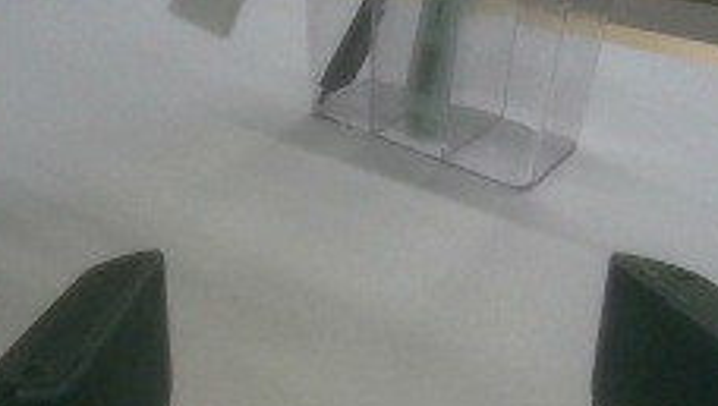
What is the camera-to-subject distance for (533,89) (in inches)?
11.15

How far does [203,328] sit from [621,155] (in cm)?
21.7

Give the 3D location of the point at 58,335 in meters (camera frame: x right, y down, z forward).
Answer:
(-0.033, 0.015, 0.073)

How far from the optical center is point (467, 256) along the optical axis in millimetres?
271

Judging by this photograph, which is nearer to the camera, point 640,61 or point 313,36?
point 313,36

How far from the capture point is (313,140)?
0.347m

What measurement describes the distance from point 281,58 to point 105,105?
11.4 cm

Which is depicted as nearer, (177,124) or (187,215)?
(187,215)

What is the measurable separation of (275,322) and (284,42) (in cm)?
26.3

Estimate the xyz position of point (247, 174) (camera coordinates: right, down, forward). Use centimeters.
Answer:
(-5.2, -1.3, 31.8)

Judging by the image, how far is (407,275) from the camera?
10.25 inches

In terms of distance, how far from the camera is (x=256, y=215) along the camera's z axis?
0.956ft

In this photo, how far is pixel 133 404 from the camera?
0.267ft

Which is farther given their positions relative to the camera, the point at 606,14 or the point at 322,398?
the point at 606,14

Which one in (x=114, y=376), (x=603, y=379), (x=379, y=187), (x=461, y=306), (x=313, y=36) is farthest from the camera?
(x=313, y=36)

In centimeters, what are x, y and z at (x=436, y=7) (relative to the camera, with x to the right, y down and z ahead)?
(3.1, -8.0, 29.1)

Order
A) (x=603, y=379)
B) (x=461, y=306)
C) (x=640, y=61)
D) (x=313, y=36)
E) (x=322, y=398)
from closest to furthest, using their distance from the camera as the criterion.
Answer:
(x=603, y=379), (x=322, y=398), (x=461, y=306), (x=313, y=36), (x=640, y=61)

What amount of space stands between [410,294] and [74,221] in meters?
0.147

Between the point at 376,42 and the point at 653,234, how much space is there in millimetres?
145

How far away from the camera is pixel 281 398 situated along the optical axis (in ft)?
0.689

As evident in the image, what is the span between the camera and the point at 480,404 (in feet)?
0.688

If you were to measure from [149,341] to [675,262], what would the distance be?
0.776ft

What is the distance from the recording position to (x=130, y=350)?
0.265ft
